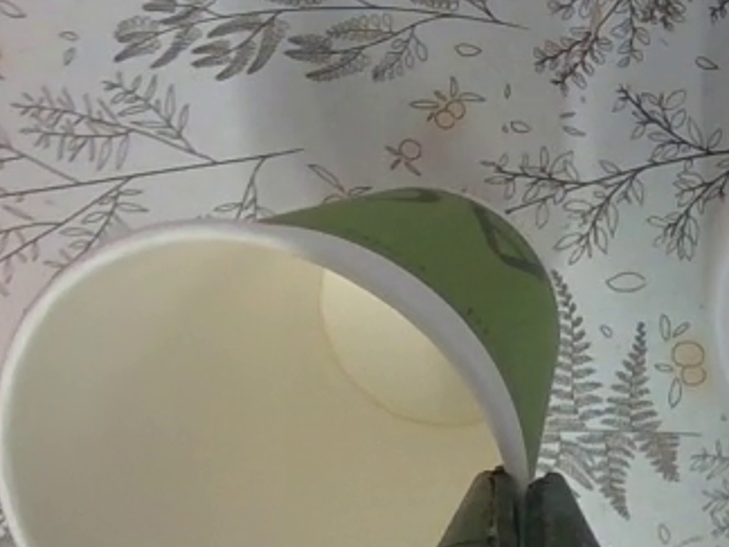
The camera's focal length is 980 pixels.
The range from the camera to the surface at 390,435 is 22.2 centimeters.
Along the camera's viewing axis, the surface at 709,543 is 27.3 centimeters out.
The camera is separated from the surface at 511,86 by 25.8 centimeters.
